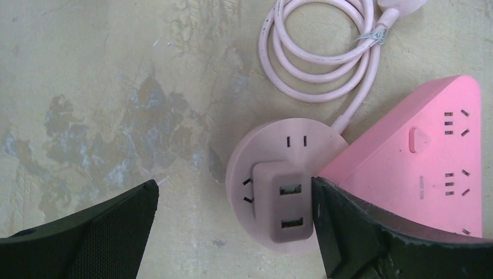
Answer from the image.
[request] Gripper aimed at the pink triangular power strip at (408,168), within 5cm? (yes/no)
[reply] No
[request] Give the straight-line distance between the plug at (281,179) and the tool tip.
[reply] About 2.7cm
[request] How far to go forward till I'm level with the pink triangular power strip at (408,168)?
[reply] About 1.0cm
